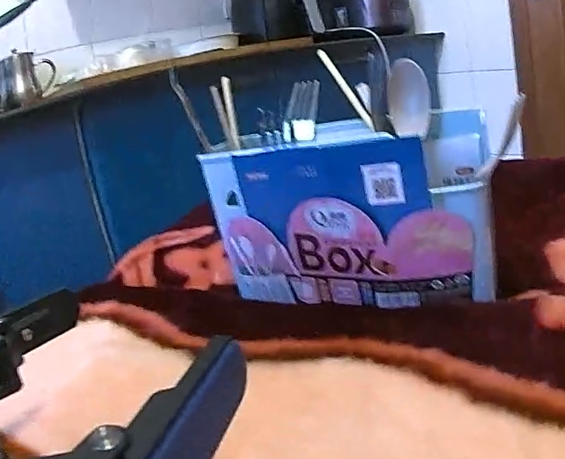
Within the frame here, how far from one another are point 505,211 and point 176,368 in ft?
0.993

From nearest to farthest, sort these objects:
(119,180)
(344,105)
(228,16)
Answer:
(119,180), (344,105), (228,16)

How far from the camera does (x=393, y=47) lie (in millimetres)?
1342

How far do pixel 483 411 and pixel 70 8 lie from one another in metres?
1.366

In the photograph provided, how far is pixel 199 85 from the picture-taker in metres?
0.906

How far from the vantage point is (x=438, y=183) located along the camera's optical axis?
310mm

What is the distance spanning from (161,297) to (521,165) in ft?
1.365

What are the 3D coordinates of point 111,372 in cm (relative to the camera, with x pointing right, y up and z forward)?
(-11.6, -9.1, 28.9)

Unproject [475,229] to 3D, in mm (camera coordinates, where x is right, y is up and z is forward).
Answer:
(111, -1, 260)

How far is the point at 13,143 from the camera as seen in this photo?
679 mm

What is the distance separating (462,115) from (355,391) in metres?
0.186

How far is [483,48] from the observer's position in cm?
140.2

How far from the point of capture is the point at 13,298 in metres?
0.705

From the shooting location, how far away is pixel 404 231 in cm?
26.3

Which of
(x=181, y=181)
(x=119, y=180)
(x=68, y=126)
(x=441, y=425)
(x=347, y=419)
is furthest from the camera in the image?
(x=181, y=181)

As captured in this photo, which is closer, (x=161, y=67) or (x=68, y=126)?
(x=68, y=126)

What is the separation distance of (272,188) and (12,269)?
61.9cm

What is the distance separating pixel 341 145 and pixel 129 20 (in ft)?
4.146

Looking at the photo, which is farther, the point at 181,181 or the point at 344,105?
the point at 344,105

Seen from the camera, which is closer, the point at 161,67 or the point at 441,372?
the point at 441,372

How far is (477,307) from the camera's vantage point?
262 millimetres

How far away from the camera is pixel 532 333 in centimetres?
22.4

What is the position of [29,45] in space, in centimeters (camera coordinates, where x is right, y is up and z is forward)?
(-71.2, 46.1, 108.0)
